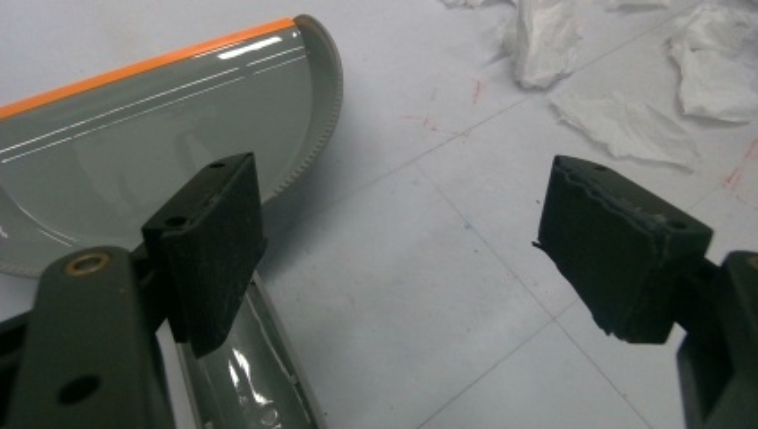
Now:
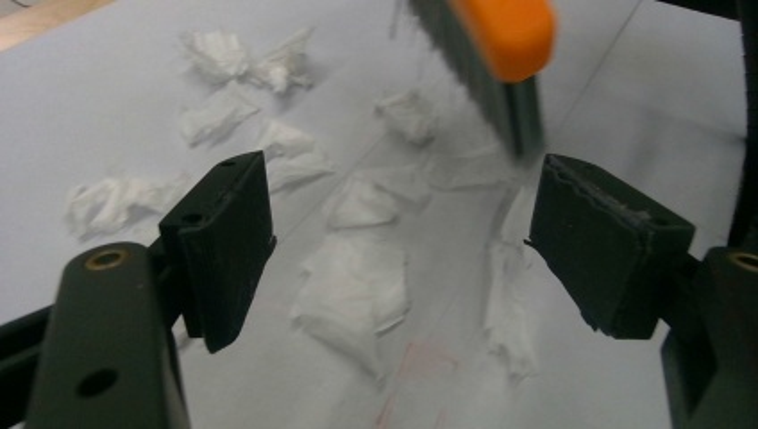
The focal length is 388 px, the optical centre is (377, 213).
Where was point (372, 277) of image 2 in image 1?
[726, 81]
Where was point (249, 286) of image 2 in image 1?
on the gripper
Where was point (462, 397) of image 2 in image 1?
out of view
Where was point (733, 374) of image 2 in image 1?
on the gripper
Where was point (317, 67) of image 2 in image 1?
out of view
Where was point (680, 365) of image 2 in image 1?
on the gripper
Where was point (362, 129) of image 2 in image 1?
out of view
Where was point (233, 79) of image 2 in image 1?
out of view
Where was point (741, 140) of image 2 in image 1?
out of view
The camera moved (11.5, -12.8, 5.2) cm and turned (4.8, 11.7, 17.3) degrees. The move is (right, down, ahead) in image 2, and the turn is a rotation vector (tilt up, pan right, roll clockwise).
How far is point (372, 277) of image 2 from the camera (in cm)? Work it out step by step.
Match in image 1: (726, 81)
Lens distortion: small
Without the rotation = (726, 81) rotated by (-4.8, -11.7, -17.3) degrees = (557, 59)
Shift in y = 59 − 277 = -218 px
Pixels from centre = 59 − 213 = -154 px
Depth = (focal length × move down − pixels from centre × move ahead) ÷ shift = (388 × (-12.8) − (-154) × 5.2) ÷ (-218) = (-4966.4 − (-800.8)) ÷ (-218) = -4165.6 ÷ (-218) = 19.1 cm
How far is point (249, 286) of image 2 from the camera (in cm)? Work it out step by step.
Match in image 1: it moves with the camera, so can't triangulate
Estimated depth ≈ 9.1 cm
